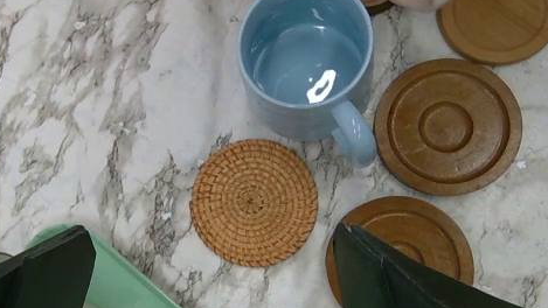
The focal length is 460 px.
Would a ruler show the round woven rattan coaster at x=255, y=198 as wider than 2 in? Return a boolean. true
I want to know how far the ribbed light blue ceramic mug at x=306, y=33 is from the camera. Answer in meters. 0.363 m
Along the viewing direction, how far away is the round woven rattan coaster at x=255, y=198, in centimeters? 38.4 cm
